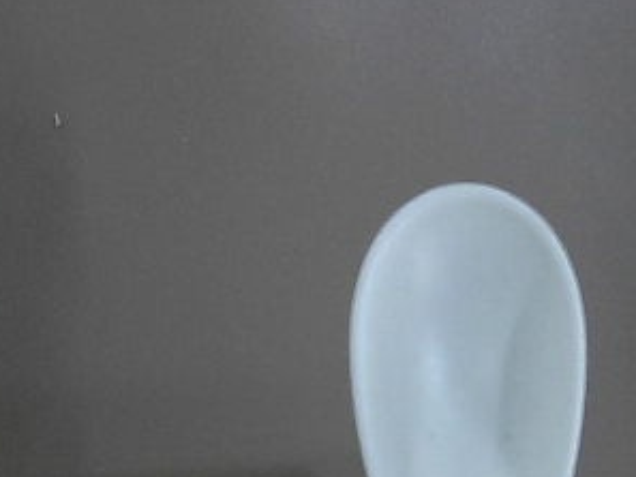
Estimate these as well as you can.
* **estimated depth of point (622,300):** 30.1 cm
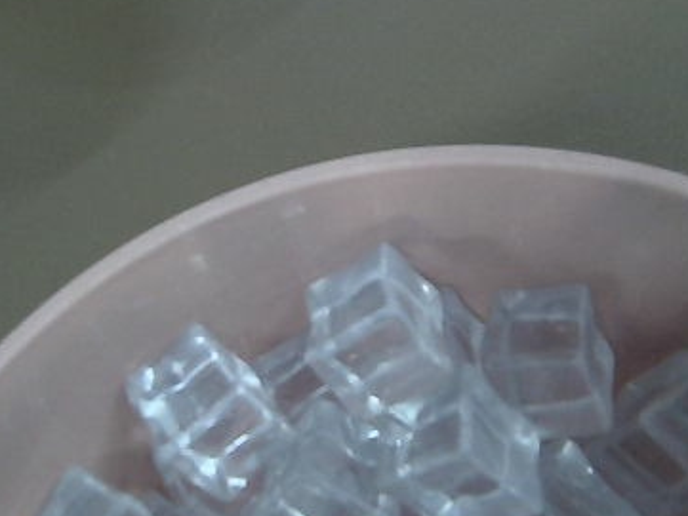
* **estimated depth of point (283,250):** 19.3 cm
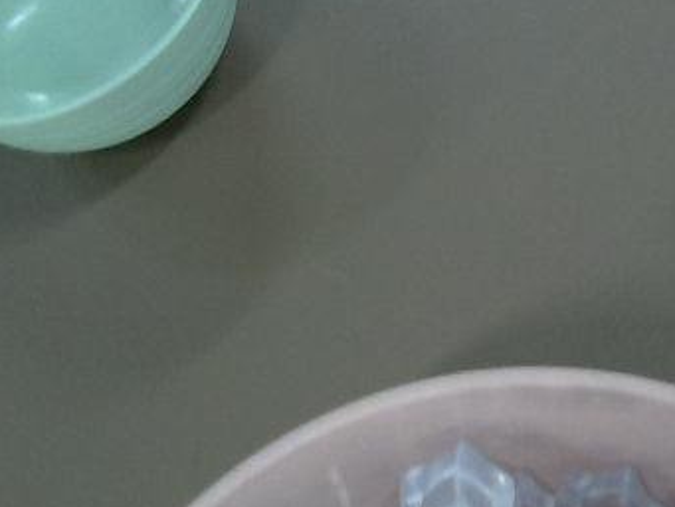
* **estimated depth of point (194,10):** 31.3 cm
